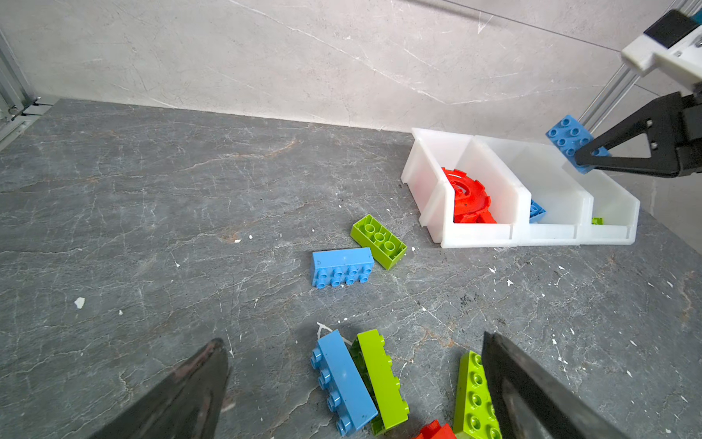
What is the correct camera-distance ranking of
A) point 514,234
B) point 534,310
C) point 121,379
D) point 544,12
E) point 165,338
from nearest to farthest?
1. point 121,379
2. point 165,338
3. point 534,310
4. point 514,234
5. point 544,12

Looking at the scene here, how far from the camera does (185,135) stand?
404mm

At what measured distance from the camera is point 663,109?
9.10 inches

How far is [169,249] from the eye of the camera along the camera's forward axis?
27.9cm

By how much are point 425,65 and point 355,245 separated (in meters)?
0.40

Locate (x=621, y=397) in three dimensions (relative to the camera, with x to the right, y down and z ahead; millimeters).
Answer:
(280, 171, 270)

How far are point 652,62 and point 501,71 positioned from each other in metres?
0.34

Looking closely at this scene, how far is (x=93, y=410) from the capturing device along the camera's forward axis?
0.19 m

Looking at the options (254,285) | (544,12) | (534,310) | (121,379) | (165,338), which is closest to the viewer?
(121,379)

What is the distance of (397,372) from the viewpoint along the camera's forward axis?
24.5 centimetres

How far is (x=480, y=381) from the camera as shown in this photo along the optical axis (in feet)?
0.77

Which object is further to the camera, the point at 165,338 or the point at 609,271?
the point at 609,271

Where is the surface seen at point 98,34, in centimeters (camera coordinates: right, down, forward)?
(-37.4, -25.7, 38.8)

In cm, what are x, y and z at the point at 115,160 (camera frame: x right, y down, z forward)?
(-30.2, -7.1, 34.2)

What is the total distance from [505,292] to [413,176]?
196 mm

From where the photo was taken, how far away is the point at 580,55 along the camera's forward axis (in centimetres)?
56.1

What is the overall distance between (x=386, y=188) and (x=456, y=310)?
0.20 m

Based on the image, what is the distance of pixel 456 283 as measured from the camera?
0.33 m

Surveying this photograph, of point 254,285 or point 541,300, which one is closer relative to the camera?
point 254,285

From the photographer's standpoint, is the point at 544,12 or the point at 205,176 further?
the point at 544,12

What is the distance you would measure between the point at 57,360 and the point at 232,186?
8.35 inches

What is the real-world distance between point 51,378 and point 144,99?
16.60 inches

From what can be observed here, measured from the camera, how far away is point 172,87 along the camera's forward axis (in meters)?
0.45
